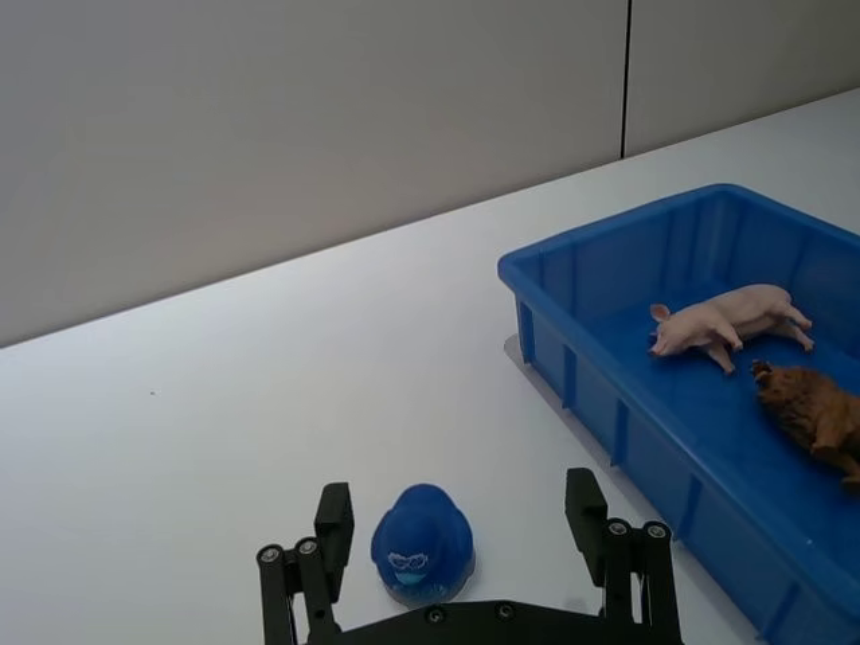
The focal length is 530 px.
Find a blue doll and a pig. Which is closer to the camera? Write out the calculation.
Blue doll: pixel (422, 550), depth ≈ 21.3 cm
Pig: pixel (754, 309), depth ≈ 30.4 cm
Depths: 21.3 < 30.4
Closer to the camera: blue doll
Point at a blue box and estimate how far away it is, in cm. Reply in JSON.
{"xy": [766, 516], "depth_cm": 16.4}
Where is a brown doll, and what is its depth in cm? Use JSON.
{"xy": [810, 409], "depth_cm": 24.7}
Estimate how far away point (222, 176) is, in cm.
45.2
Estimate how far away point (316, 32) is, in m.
0.424
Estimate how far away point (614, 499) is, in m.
0.261
